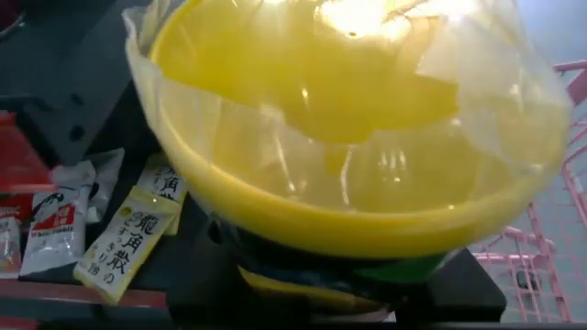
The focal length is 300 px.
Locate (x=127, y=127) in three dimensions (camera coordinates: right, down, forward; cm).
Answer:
(-34.3, -8.2, 63.0)

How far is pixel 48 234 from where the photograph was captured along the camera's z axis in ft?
1.92

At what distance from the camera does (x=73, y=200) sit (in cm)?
60.0

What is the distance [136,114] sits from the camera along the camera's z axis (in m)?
0.59

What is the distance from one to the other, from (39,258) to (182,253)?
0.941 ft

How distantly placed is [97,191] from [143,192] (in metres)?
0.11

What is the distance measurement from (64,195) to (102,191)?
6.6 cm

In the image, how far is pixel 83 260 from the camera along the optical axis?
54.3 cm

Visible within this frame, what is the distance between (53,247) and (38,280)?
0.07m

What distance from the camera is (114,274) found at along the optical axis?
20.16 inches

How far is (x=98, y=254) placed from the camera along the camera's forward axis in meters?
0.54

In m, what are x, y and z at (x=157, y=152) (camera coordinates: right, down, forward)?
(-0.297, -0.032, 0.670)

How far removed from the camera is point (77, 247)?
0.57 meters

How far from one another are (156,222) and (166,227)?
2.5 centimetres

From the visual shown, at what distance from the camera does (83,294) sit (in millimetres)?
544

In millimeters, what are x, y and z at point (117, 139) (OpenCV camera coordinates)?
(-383, -60, 667)

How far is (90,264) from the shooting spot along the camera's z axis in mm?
534
